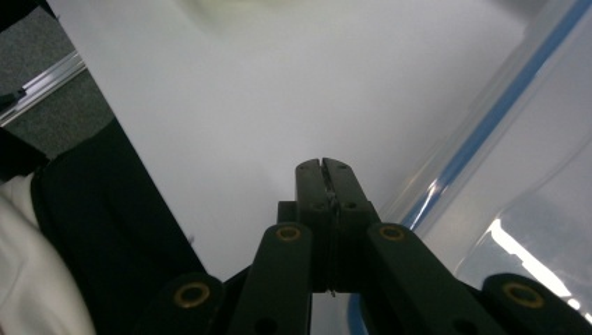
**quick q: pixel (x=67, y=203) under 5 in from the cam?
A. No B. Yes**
A. No

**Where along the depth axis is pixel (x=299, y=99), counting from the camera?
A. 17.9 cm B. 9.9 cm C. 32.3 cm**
A. 17.9 cm

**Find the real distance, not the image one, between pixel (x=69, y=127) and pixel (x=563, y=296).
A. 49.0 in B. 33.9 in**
A. 49.0 in

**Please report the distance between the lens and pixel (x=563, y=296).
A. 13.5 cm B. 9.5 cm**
A. 13.5 cm

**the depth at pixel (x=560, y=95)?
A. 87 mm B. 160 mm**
B. 160 mm

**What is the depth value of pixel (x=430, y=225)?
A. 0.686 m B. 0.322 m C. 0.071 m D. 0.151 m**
D. 0.151 m

